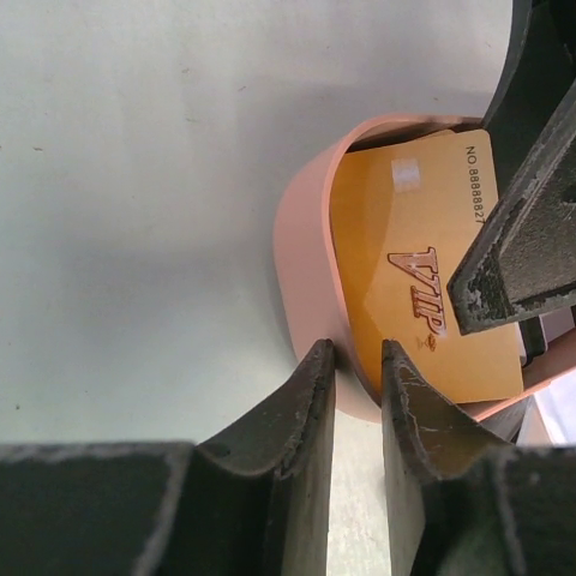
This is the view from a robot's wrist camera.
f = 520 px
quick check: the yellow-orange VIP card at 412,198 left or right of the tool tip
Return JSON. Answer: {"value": "right"}
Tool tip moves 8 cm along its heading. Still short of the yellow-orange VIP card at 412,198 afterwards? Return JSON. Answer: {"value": false}
